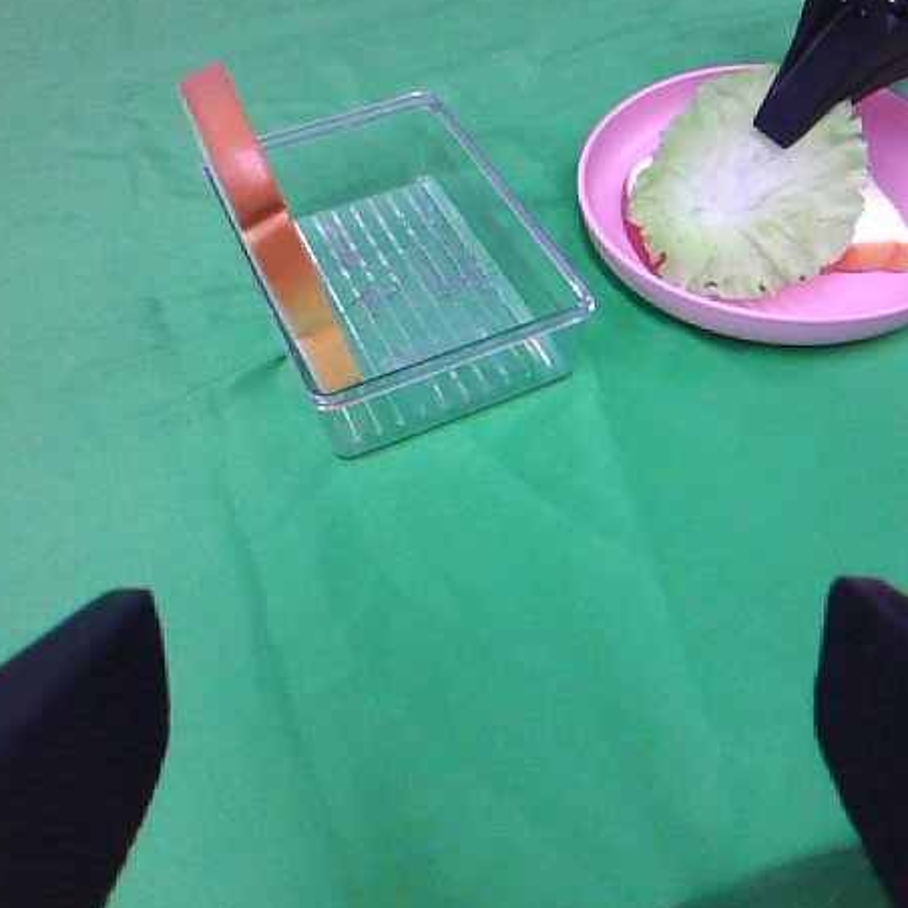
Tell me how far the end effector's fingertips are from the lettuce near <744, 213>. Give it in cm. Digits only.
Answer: 40.7
